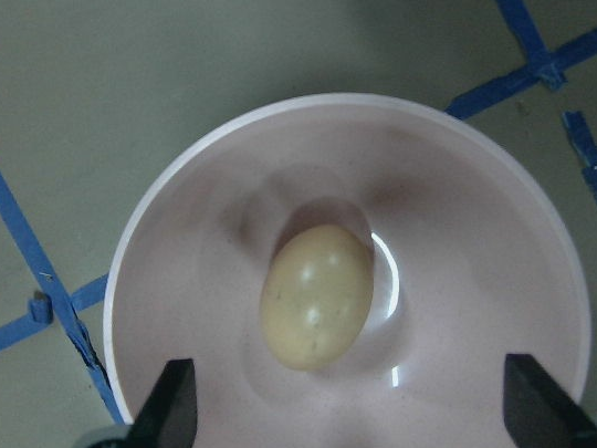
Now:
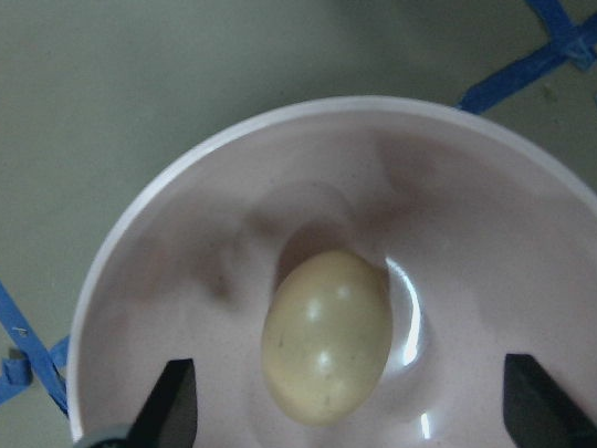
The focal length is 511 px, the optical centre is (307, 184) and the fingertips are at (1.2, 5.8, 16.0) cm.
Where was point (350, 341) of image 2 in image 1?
[337, 299]
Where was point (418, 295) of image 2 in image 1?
[397, 269]
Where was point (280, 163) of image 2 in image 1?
[291, 144]
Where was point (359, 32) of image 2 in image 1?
[368, 40]
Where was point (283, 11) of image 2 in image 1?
[303, 16]
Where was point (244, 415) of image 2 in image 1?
[239, 361]
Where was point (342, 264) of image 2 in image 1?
[334, 236]
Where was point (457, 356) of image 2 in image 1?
[425, 325]
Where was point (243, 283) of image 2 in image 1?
[250, 246]
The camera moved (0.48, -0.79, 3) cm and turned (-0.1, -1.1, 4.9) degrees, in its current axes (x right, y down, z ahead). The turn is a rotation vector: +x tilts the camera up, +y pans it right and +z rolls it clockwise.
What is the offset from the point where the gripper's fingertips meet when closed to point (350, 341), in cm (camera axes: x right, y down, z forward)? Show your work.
Same point in image 1: (337, 299)
Lens distortion: small
Without the rotation = (337, 299) rotated by (0.1, 1.1, -4.9) degrees = (357, 295)
Shift in y = 295 - 341 = -46 px
Pixels from centre = 295 - 184 = 111 px
Depth = (focal length · move down - pixels from centre · move ahead) / shift = (511 · (-0.79) - 111 · 3) / (-46) = (-403.69 - 333) / (-46) = -736.69 / (-46) = 16.0 cm
Right of the camera = (x - centre x) · depth / focal length = (350 - 307) · 16.0 / 511 = 1.3 cm
Down from the camera = (y - centre y) · depth / focal length = (341 - 184) · 16.0 / 511 = 4.9 cm
Offset = (right, down, depth) - fingertips = (1.3, 4.9, 16.0) - (1.2, 5.8, 16.0) = (0.1, -0.9, 0.0) cm
Would the fingertips close on that exact spot? yes
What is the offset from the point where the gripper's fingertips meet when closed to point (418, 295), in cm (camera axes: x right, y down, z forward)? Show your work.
Same point in image 1: (397, 269)
Lens distortion: small
Without the rotation = (397, 269) rotated by (0.1, 1.1, -4.9) degrees = (414, 260)
Shift in y = 260 - 295 = -35 px
Pixels from centre = 260 - 184 = 76 px
Depth = (focal length · move down - pixels from centre · move ahead) / shift = (511 · (-0.79) - 76 · 3) / (-35) = (-403.69 - 228) / (-35) = -631.69 / (-35) = 18.0 cm
Right of the camera = (x - centre x) · depth / focal length = (418 - 307) · 18.0 / 511 = 3.9 cm
Down from the camera = (y - centre y) · depth / focal length = (295 - 184) · 18.0 / 511 = 3.9 cm
Offset = (right, down, depth) - fingertips = (3.9, 3.9, 18.0) - (1.2, 5.8, 16.0) = (2.7, -1.9, 2.0) cm
Would the fingertips close on that exact spot? no
